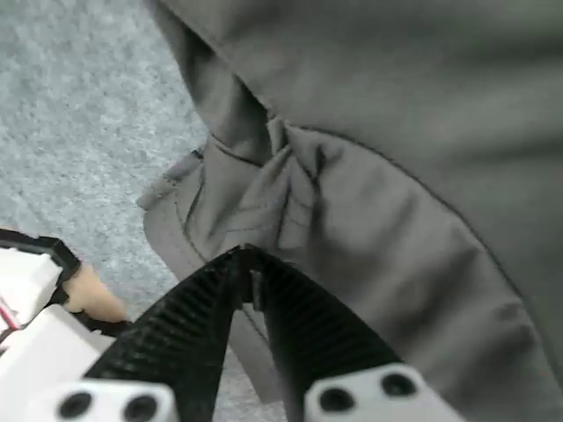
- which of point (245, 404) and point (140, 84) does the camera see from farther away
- Point (245, 404).
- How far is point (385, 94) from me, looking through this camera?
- 10.5 cm.
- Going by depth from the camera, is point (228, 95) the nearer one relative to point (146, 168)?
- Yes.
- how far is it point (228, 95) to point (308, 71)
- 2.4 cm.
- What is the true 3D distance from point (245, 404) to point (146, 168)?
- 13.8 cm.
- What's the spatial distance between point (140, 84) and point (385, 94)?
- 7.2 cm.
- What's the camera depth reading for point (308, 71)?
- 10.5 cm.
